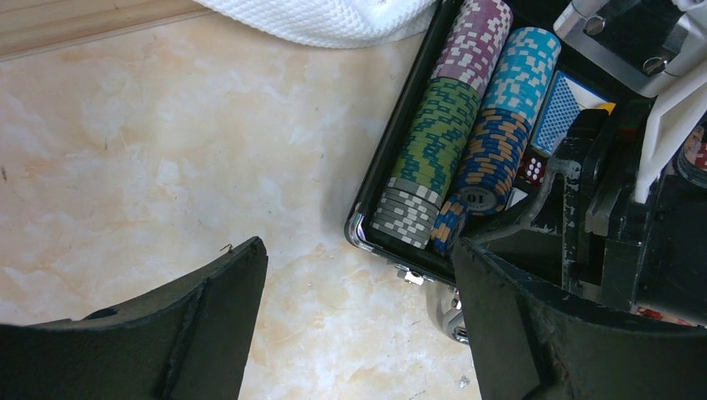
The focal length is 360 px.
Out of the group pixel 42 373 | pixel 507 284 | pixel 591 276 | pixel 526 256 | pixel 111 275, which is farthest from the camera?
pixel 111 275

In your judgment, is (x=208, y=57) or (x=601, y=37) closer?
(x=601, y=37)

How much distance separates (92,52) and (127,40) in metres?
0.02

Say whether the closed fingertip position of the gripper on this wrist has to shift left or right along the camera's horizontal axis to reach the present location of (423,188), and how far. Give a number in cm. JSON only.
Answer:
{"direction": "right", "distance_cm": 3.9}

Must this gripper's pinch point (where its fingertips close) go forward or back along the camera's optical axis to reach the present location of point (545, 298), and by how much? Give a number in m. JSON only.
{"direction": "back", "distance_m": 0.064}

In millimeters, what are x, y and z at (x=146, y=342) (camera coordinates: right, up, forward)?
(-39, -26, 65)

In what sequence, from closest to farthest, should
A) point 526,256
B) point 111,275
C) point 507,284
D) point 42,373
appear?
point 42,373 → point 507,284 → point 526,256 → point 111,275

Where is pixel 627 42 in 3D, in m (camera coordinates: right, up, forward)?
(0.078, 0.046, 0.104)

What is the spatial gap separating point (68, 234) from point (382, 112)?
0.722ft

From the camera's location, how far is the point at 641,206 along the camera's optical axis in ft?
0.39

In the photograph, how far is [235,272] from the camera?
11.2 cm

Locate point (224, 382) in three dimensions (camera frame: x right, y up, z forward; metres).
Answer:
(-0.039, -0.053, 0.103)

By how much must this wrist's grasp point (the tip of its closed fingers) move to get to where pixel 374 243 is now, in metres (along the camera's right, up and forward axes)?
(0.010, -0.008, 0.078)

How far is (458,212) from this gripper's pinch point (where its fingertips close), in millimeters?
112

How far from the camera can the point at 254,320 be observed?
0.13m

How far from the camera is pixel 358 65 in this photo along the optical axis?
10.54 inches

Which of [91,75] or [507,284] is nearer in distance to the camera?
[507,284]

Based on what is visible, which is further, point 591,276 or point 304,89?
point 304,89

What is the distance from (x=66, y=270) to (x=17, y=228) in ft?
0.12

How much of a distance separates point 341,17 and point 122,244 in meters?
0.20

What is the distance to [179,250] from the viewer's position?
233 mm

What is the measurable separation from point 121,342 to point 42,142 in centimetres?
23.0

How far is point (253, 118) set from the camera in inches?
9.76

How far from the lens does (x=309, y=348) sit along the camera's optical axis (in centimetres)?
24.8

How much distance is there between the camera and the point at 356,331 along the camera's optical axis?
0.26m

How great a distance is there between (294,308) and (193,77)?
0.562ft

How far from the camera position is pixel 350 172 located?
0.26 meters
